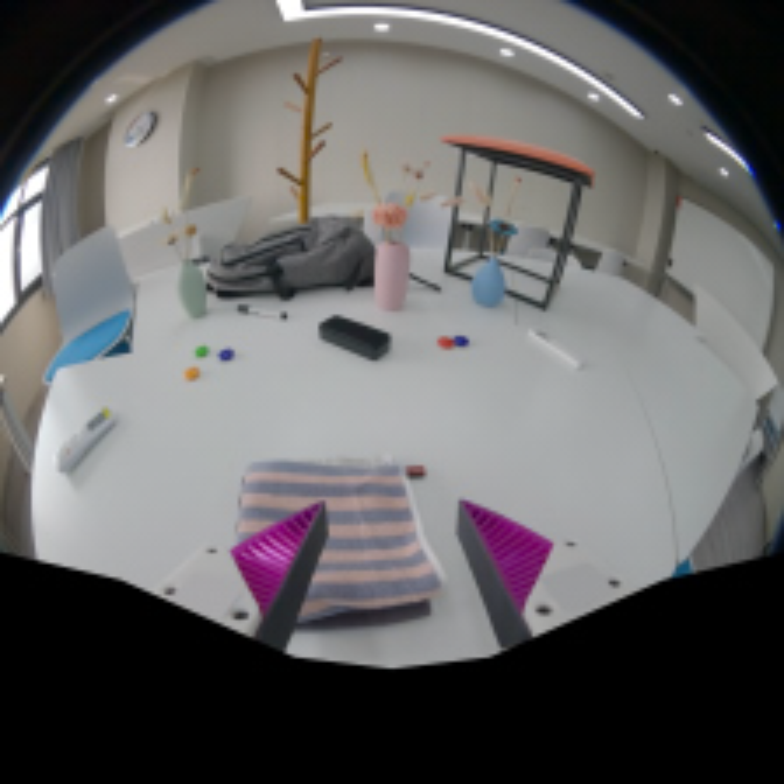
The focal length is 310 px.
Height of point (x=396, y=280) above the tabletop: 2.9 inches
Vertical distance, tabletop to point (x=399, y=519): 0.6 inches
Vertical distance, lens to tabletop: 11.7 inches
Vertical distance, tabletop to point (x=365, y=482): 0.6 inches
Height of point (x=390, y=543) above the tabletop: 0.6 inches
